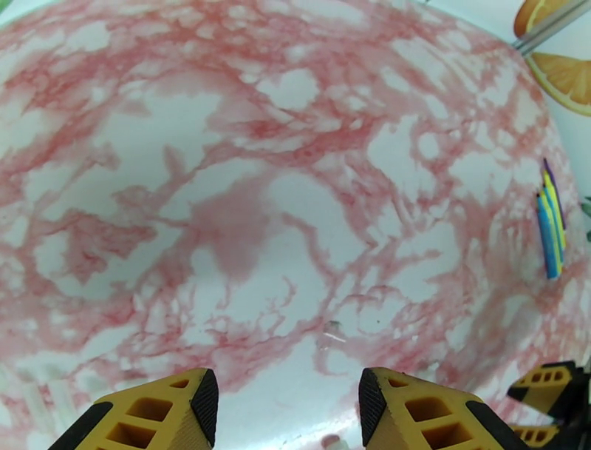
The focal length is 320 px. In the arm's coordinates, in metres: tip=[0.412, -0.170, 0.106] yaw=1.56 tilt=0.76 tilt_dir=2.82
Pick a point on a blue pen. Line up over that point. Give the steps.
Blue pen: at (542, 217)
Where the gripper would land: (245, 343)
Gap right in the image ≈ 0.381 m
Gap up in the image ≈ 0.113 m
Image right, in the arm's axes = (cos(yaw), sin(yaw)) = (cos(1.56), sin(1.56)) = (0.011, 1.000)
Image up, in the arm's axes = (-sin(yaw), cos(yaw)) = (-1.000, 0.011)
Move = gap right × image right + gap up × image up = 0.381 × (0.011, 1.000) + 0.113 × (-1.000, 0.011) = (-0.109, 0.382) m
Goal = tip + move = (0.412, -0.170) + (-0.109, 0.382) = (0.303, 0.212) m
Distance to move = √((-0.109)² + 0.382²) = 0.397 m
Already lined up (within 0.02 m)? 0.397 ≥ 0.02, so no
